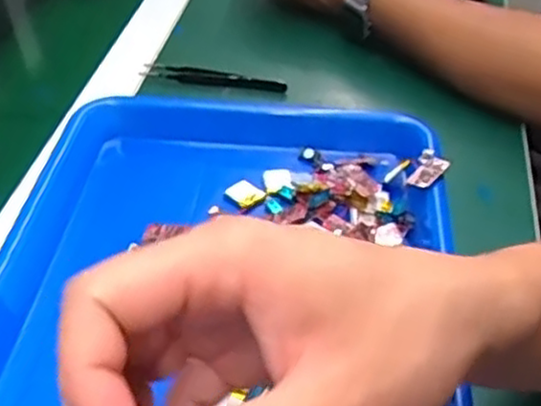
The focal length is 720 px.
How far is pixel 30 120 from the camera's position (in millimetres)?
1413

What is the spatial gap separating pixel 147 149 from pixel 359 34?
21.9 centimetres

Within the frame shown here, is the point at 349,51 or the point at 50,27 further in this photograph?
the point at 50,27

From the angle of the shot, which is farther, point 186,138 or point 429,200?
point 186,138

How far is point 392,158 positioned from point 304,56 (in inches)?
6.77

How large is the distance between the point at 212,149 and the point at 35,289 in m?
0.161

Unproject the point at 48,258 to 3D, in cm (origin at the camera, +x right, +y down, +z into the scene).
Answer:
(-12.9, 3.2, 42.0)

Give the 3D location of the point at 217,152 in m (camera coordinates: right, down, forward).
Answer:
(-0.037, -0.035, 0.506)

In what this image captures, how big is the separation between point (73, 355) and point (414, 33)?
0.456 m

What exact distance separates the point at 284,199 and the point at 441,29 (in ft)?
0.669

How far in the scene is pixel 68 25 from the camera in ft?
4.343

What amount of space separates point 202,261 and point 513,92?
38.7cm

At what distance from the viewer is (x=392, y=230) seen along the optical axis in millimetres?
418

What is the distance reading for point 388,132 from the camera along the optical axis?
490 millimetres

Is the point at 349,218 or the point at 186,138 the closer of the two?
the point at 349,218

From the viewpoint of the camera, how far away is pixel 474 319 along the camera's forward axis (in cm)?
20.8

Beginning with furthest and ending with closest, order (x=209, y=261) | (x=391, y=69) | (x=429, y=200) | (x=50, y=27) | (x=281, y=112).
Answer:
(x=50, y=27) → (x=391, y=69) → (x=281, y=112) → (x=429, y=200) → (x=209, y=261)

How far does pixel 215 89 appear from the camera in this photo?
564 millimetres

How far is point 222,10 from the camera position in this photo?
642mm

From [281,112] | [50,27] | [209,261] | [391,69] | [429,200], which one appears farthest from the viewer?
[50,27]

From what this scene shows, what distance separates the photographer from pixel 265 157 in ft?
1.656

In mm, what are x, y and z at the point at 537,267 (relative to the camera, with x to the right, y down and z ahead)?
(93, 22, 246)

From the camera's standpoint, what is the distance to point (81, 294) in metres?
0.189
